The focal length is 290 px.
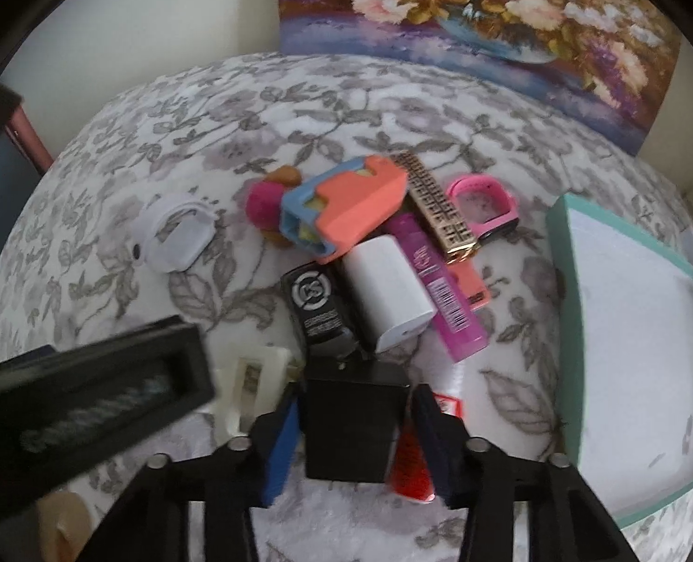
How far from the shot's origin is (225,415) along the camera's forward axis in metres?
0.127

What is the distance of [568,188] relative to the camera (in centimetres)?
20.4

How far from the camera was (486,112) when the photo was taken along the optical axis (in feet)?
0.827

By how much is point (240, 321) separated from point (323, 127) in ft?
0.608

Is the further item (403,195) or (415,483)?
(403,195)

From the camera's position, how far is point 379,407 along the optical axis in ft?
0.331

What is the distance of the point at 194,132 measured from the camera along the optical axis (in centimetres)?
25.5

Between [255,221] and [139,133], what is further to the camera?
[139,133]

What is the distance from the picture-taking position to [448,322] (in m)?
0.122

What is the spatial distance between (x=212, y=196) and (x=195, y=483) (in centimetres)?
20.3

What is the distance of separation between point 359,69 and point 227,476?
0.411m

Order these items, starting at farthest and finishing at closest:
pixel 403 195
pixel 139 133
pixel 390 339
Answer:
pixel 139 133, pixel 403 195, pixel 390 339

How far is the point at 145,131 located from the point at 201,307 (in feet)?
1.038

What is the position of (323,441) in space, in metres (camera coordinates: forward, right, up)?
(0.103, -0.010, -0.065)

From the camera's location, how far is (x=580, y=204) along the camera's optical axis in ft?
0.520

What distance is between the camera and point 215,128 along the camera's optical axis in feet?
0.829

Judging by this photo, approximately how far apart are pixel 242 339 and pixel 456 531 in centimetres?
16.3

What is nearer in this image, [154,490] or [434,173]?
[154,490]

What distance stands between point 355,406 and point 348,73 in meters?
0.365

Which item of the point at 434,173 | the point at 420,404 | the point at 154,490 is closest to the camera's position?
the point at 154,490

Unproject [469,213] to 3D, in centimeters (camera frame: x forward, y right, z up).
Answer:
(18.7, 8.7, 5.0)

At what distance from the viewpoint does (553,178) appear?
208mm

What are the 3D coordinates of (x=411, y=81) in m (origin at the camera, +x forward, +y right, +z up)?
(0.280, 0.075, 0.245)
